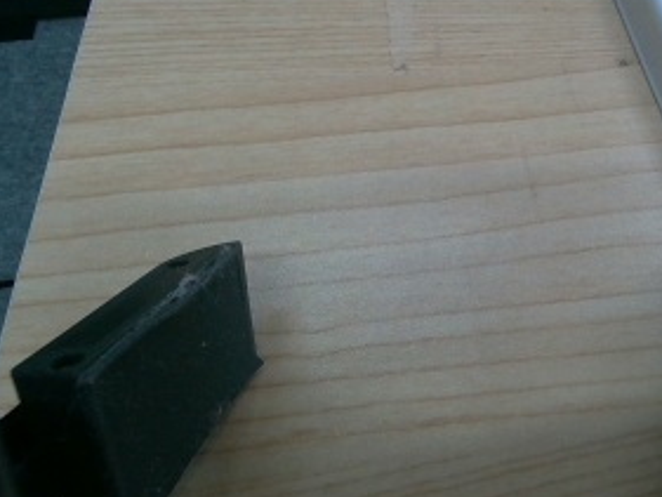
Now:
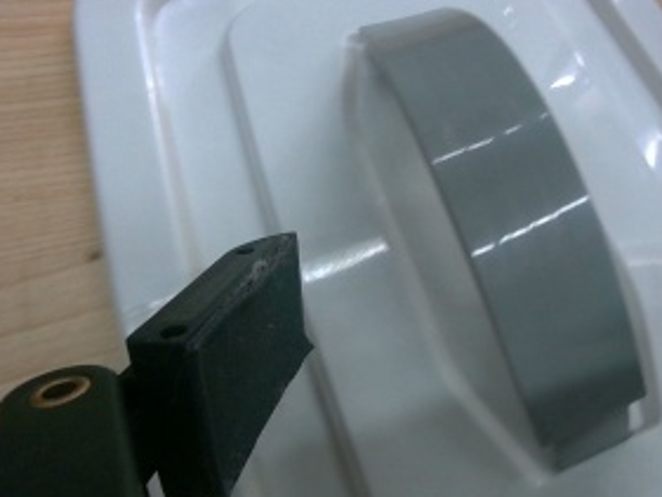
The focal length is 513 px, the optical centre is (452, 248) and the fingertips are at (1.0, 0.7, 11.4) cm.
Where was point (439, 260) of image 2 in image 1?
out of view
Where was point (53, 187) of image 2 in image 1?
[574, 4]
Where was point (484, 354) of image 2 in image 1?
out of view
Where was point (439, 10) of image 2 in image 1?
out of view
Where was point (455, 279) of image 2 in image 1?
out of view
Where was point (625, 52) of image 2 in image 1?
out of view
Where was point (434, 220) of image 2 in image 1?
out of view
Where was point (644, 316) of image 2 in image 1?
out of view
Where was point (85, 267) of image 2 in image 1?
[619, 70]
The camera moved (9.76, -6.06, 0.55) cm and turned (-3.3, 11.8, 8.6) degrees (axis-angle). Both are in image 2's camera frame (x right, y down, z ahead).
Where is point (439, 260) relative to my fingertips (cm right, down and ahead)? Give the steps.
In image 1: out of view, so can't triangulate
Depth by eye: about 13.1 cm
Right of the camera = (x - centre x) * depth / focal length = (439 - 452) * 13.1 / 513 = -0.3 cm
Down from the camera = (y - centre y) * depth / focal length = (260 - 248) * 13.1 / 513 = 0.3 cm
Offset = (right, down, depth) - fingertips = (-0.3, 0.3, 13.1) - (1.0, 0.7, 11.4) = (-1.3, -0.4, 1.7) cm
Is that point where the fingertips would close? no
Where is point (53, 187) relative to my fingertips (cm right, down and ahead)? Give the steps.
In image 1: (574, 4)
Lens distortion: small
Without the rotation = (574, 4) rotated by (3.3, -11.8, -8.6) degrees = (428, -36)
Parallax in x = 428 - 53 = 375 px
Pixels from centre = 428 - 452 = -24 px
Depth = (focal length * move right - pixels from centre * move ahead) / parallax = (513 * 9.76 - (-24) * 0.55) / 375 = (5006.88 - (-13.2)) / 375 = 5020.08 / 375 = 13.4 cm
Right of the camera: about -10.6 cm
Down from the camera: about -1.6 cm
Offset = (right, down, depth) - fingertips = (-10.6, -1.6, 13.4) - (1.0, 0.7, 11.4) = (-11.6, -2.3, 2.0) cm
Is that point where the fingertips would close? no
